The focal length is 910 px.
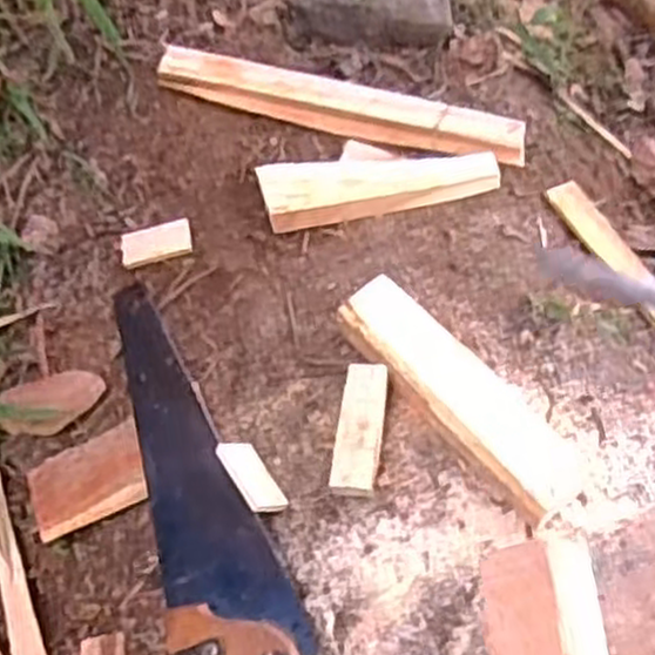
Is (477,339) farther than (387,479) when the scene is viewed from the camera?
Yes

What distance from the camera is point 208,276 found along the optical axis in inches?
38.17

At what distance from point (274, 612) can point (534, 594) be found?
18.88 inches

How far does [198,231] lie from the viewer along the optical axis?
39.38 inches

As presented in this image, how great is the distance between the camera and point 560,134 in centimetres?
111.8

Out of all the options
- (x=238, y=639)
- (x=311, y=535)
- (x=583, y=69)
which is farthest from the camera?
(x=583, y=69)

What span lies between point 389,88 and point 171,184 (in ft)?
0.890

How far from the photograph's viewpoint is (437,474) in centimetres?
78.3

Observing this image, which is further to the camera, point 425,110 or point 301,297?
point 425,110

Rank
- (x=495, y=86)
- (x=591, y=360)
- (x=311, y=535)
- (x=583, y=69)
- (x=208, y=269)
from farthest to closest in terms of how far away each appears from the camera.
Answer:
1. (x=583, y=69)
2. (x=495, y=86)
3. (x=208, y=269)
4. (x=591, y=360)
5. (x=311, y=535)

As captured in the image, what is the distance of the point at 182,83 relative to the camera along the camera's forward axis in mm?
1053

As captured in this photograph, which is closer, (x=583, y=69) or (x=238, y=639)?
(x=238, y=639)

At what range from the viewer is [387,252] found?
0.949 meters

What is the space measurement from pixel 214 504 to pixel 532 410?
0.294m

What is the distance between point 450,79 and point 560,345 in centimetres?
36.9

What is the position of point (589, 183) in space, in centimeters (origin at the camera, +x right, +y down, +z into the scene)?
(32.2, -17.5, 111.1)

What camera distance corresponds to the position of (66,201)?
1050 millimetres

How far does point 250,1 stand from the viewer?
3.718ft

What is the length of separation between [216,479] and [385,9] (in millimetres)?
571

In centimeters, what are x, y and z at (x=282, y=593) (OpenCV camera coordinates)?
(-3.7, 21.9, 73.7)

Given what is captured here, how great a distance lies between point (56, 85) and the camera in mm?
1085

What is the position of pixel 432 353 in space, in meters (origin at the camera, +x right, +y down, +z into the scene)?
(0.097, 0.025, 0.828)

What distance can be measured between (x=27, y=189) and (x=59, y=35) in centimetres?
18.1
